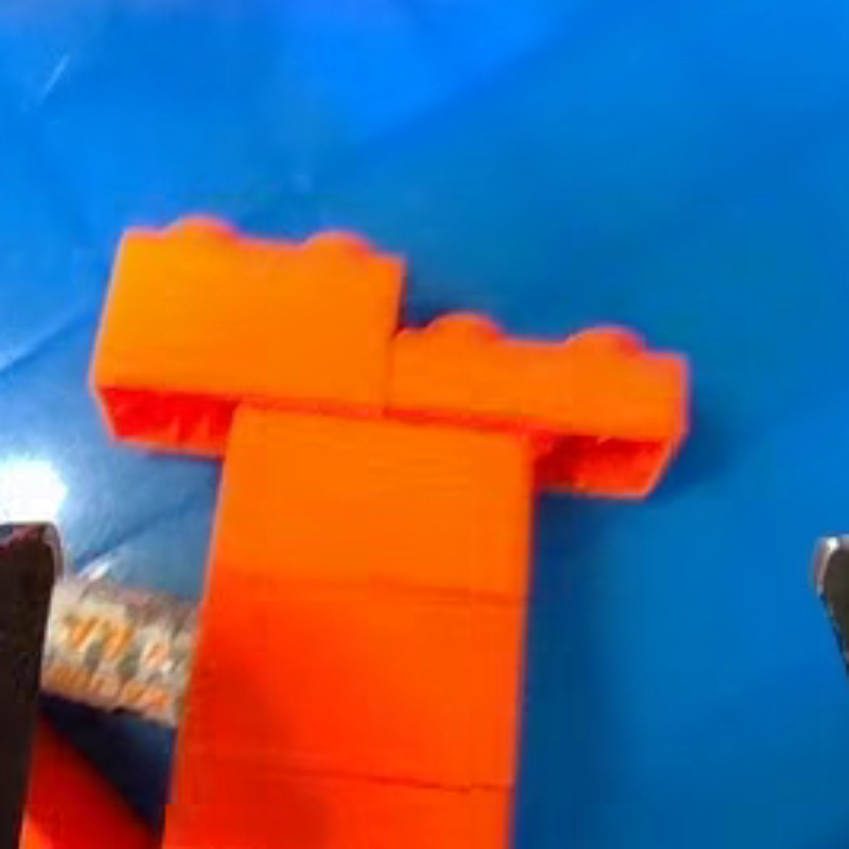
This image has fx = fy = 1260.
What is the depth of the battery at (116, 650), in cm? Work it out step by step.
Real span ≈ 1.2 cm
Edge pixels: (104, 706), (131, 588)
Span in pixels = √((131 − 104)² + (706 − 588)²) = 121 px
Depth = focal length × real span ÷ span in pixels = 1260 × 1.2 ÷ 121 = 12.5 cm
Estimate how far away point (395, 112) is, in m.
0.14
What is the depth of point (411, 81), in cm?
13.5
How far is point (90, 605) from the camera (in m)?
0.12
